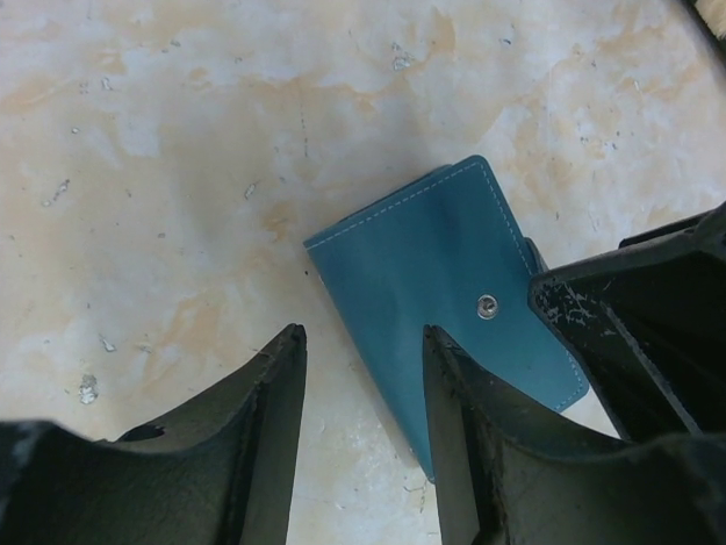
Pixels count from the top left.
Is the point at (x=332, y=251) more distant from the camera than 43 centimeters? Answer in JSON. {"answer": false}
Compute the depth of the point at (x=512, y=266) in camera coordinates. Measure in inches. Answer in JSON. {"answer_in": 7.4}
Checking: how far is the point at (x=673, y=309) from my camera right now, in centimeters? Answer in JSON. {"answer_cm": 11.0}
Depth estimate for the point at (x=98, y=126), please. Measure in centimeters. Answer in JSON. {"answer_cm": 16.7}
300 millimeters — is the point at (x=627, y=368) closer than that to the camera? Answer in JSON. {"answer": true}
